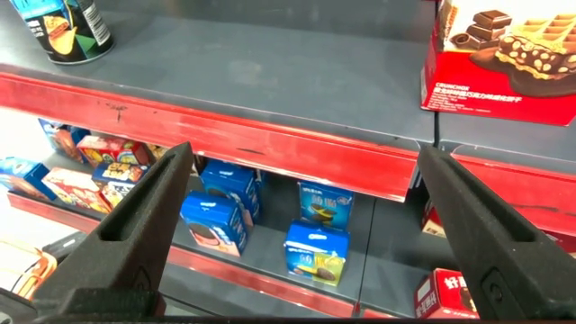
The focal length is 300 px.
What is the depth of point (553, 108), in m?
0.193
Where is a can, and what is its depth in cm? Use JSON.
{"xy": [65, 22], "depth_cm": 27.4}
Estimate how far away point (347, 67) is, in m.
0.271
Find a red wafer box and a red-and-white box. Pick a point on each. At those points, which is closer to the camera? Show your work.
Red wafer box: pixel (109, 149), depth ≈ 65.8 cm
Red-and-white box: pixel (443, 298), depth ≈ 42.0 cm
Compare the depths: 42.0 < 65.8
Answer: red-and-white box
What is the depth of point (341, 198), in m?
0.526
